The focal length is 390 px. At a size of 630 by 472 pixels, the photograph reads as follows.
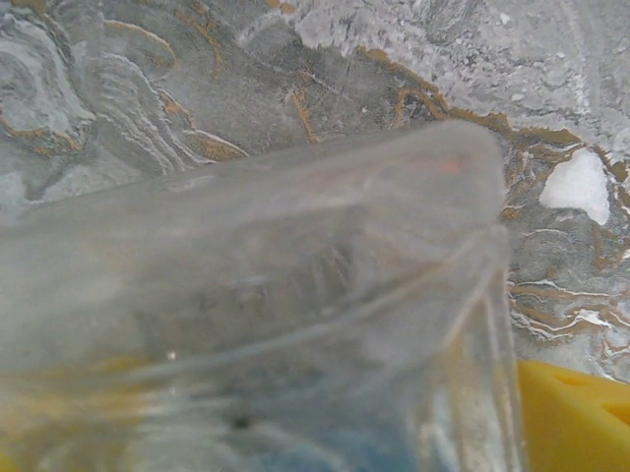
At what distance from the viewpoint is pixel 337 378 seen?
96 mm

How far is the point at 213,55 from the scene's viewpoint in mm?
86

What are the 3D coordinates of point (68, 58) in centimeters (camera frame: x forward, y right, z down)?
(8.3, -5.5, -3.9)

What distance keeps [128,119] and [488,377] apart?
0.111 meters

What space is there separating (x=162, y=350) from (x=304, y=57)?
0.076 meters

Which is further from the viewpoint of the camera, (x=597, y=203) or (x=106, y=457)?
(x=597, y=203)

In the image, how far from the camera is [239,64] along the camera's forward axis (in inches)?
3.44

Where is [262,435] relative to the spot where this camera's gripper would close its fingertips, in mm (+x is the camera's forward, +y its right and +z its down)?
(2, -16, 14)

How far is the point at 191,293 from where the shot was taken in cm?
8.7

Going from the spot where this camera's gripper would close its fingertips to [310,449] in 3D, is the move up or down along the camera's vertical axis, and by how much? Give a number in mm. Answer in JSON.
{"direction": "down", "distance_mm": 19}

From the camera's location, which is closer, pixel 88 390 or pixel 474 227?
pixel 88 390

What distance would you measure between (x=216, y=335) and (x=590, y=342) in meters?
0.103

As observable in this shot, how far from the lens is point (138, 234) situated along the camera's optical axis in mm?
86

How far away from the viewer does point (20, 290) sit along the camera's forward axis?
8.3 centimetres

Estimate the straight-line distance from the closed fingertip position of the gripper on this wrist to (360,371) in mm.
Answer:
10

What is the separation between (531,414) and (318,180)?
0.227 feet

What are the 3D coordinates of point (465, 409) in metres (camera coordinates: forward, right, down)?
(0.103, 0.039, 0.046)

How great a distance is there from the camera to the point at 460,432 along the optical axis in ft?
0.333

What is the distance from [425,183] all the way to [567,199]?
41 mm

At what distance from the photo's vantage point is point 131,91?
85 mm

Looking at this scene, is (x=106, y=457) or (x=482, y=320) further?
(x=482, y=320)

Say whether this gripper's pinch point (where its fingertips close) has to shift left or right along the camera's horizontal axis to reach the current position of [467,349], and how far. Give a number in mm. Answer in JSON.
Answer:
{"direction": "right", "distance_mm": 38}

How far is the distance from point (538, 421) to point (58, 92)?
12.5 cm

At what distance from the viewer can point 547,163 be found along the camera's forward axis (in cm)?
10.0

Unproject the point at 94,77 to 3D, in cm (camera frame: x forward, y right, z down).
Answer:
(8.4, -4.9, -3.5)
